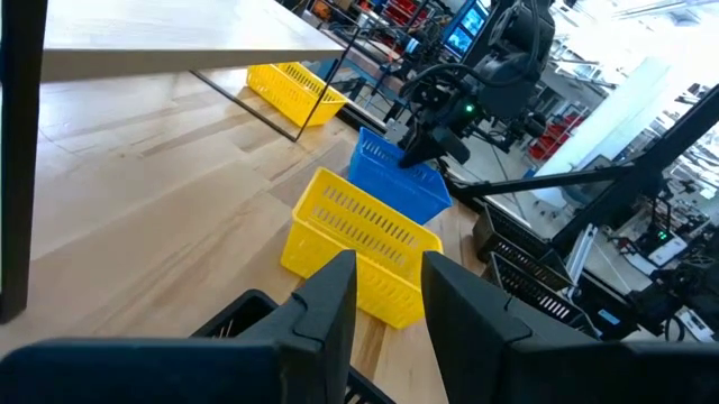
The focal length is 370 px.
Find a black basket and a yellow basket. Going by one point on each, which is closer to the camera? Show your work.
Black basket: at (492, 241), depth ~ 58.0 cm
Yellow basket: at (345, 220), depth ~ 40.0 cm
Compare the depths: 40.0 < 58.0
Answer: yellow basket
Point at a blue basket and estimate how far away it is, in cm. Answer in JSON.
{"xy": [418, 201], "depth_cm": 48.6}
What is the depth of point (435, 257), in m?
0.10
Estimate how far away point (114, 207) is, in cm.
27.3
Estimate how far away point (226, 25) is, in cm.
26.1
